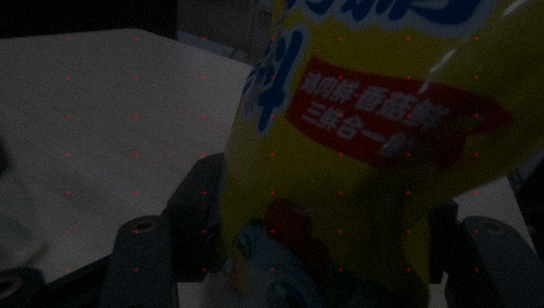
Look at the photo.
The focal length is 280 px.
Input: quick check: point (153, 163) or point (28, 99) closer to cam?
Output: point (153, 163)
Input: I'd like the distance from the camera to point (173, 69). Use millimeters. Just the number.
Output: 485
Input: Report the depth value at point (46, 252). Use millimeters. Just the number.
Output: 183
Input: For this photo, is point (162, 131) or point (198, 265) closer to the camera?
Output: point (198, 265)
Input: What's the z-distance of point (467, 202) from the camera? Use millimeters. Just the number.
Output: 301
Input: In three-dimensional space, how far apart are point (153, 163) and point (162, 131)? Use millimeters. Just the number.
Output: 61
